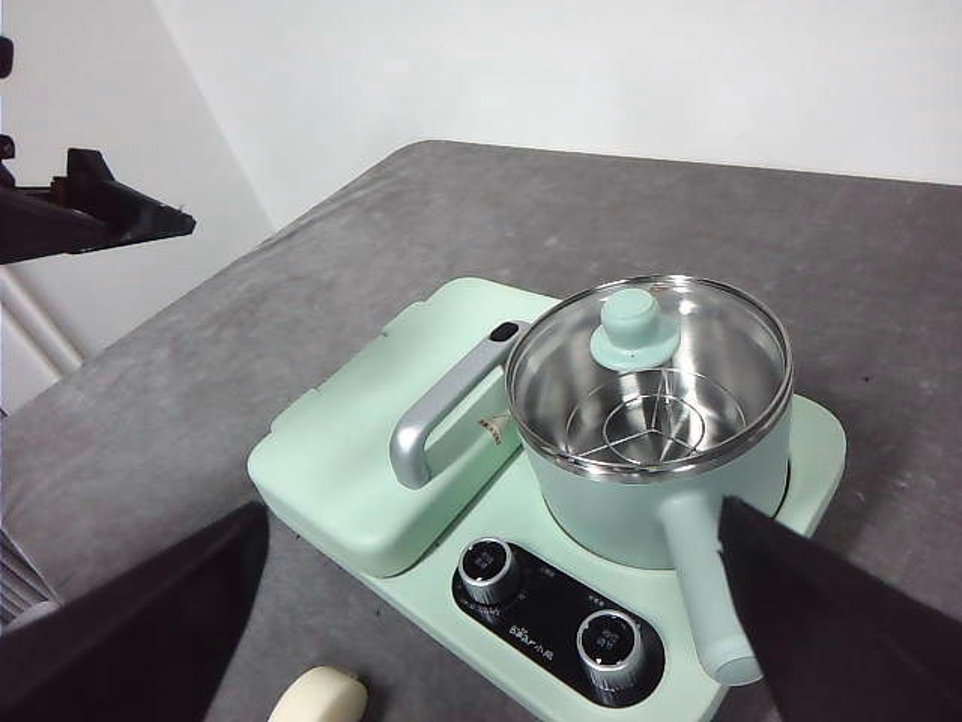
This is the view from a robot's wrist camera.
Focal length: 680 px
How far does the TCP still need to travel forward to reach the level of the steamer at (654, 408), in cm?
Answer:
25.6 cm
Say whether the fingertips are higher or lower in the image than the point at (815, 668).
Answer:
Higher
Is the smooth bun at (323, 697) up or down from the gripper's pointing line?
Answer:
Down
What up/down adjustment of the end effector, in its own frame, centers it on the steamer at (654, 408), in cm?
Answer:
Down: 9.9 cm
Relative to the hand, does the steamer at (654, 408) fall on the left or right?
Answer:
Right
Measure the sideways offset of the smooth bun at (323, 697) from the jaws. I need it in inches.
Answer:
Left: 3.9 in
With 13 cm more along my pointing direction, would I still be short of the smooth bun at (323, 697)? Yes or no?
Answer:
Yes
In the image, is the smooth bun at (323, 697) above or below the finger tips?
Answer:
Below
